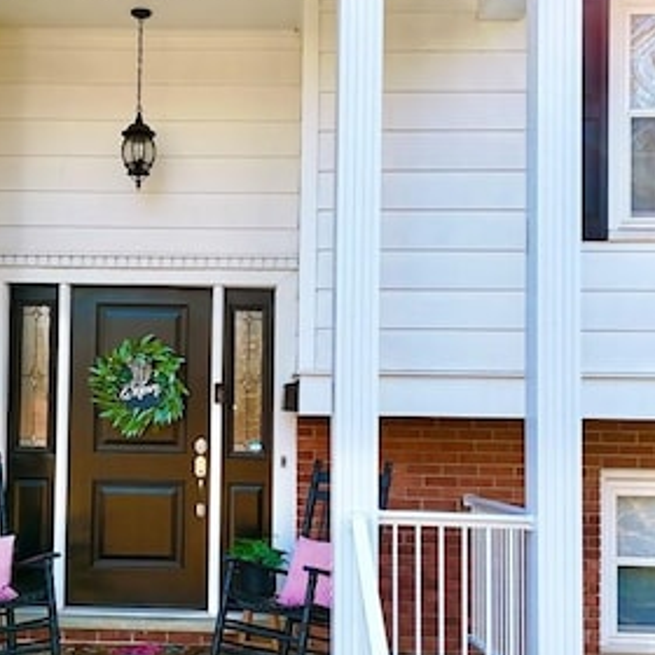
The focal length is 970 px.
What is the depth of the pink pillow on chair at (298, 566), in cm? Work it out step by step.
Endpoints: (301, 536), (301, 606)
Real size ≈ 29.7 cm
Size in the image = 606 − 536 = 70 px
Depth = focal length × real size / size in the image = 970 × 29.7 / 70 = 411.6 cm
